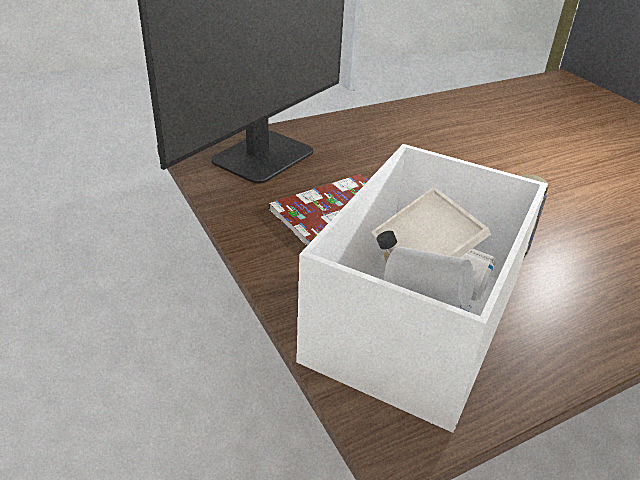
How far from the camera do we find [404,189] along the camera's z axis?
1.11 metres

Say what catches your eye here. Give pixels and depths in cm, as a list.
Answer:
- tray (435, 226): 93.0 cm
- cup (431, 275): 76.0 cm

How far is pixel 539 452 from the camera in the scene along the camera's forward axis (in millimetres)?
1703

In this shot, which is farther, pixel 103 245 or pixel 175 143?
pixel 103 245

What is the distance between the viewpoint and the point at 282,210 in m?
1.24

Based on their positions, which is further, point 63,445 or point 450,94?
point 450,94

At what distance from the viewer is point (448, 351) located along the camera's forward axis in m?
0.76

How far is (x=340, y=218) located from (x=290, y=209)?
0.39 m

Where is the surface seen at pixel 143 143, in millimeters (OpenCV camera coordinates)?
(-927, -507, 3081)

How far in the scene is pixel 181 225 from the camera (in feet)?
8.25

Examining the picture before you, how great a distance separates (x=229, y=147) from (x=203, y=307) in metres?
0.81

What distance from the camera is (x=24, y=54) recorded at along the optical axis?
12.166 feet

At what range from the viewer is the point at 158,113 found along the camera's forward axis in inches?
44.29

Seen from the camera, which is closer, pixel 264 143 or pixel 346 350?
pixel 346 350

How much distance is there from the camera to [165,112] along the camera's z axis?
3.732 feet

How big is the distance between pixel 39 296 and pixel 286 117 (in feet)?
5.81

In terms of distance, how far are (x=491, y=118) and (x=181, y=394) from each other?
4.089ft

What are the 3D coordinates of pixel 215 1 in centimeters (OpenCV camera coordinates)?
(-20.1, -45.9, 112.9)
